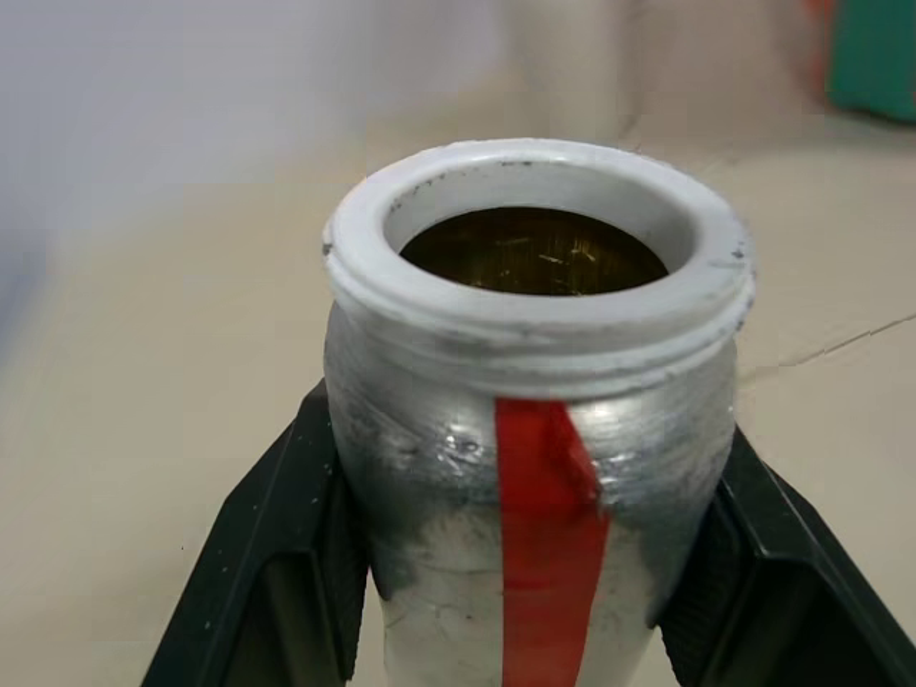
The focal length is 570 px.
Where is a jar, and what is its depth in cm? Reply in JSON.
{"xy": [538, 417], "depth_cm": 5.3}
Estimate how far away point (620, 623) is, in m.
0.07
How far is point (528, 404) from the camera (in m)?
0.05
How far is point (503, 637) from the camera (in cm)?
6.4
